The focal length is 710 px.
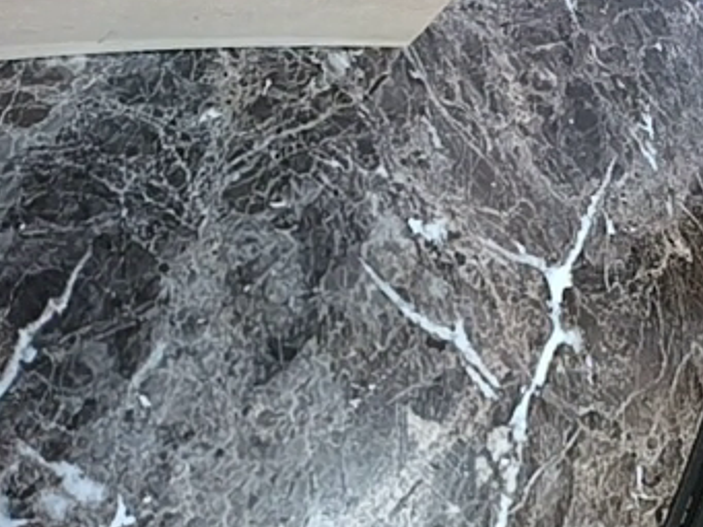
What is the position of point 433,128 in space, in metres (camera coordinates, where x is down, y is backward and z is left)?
(-0.057, -0.298, -0.036)

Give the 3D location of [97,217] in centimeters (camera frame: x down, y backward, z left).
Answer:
(-1.4, -20.8, 7.8)

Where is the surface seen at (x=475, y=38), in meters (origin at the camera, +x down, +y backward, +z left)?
(-0.113, -0.341, -0.063)

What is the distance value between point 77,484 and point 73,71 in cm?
13.6

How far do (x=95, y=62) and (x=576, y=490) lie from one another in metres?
0.243

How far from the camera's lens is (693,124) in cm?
43.4

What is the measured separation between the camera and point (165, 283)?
21.2 centimetres

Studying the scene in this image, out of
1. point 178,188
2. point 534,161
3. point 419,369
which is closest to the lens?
point 178,188

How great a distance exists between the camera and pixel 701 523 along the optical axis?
296 mm

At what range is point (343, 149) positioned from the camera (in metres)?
0.268

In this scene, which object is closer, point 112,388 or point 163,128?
point 112,388

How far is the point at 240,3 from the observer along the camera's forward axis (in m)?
0.235

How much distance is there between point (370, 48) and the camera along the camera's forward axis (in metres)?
0.299

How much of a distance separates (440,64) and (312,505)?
0.206 metres

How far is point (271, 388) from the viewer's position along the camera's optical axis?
0.711 feet

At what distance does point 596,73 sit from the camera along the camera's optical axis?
390 mm

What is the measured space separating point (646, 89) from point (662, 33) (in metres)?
0.089

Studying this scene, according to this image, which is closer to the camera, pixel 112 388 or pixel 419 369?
pixel 112 388

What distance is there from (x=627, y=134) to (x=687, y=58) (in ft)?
0.502

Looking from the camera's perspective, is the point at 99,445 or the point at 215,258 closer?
the point at 99,445

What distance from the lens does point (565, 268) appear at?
12.11 inches

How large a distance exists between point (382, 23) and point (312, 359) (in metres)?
0.144

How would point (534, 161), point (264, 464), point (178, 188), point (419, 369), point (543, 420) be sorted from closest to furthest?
1. point (264, 464)
2. point (178, 188)
3. point (419, 369)
4. point (543, 420)
5. point (534, 161)
